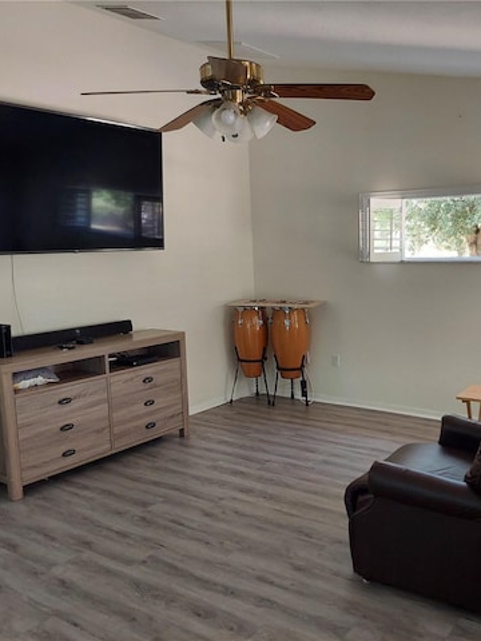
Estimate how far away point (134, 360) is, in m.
4.36
